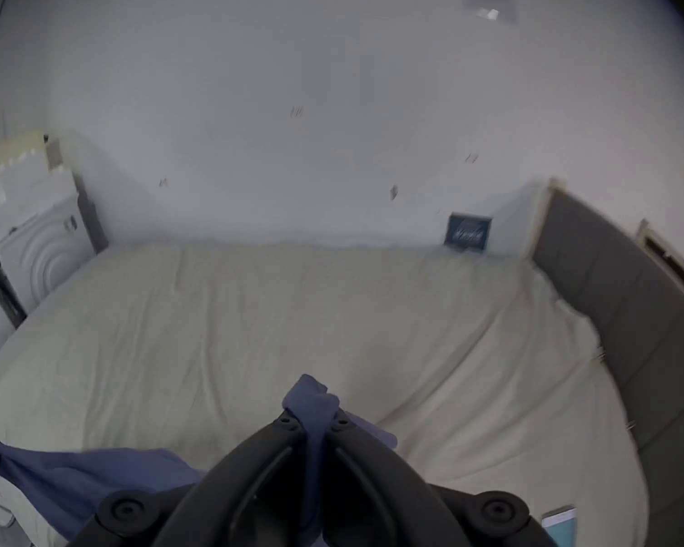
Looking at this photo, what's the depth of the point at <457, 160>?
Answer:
817 mm.
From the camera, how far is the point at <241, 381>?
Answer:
433 mm.
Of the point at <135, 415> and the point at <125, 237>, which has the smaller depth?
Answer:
The point at <135, 415>.
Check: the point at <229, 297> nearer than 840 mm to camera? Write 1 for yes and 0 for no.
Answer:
1
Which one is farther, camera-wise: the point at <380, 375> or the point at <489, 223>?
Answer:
The point at <489, 223>.
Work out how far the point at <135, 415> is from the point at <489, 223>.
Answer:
1231 mm.
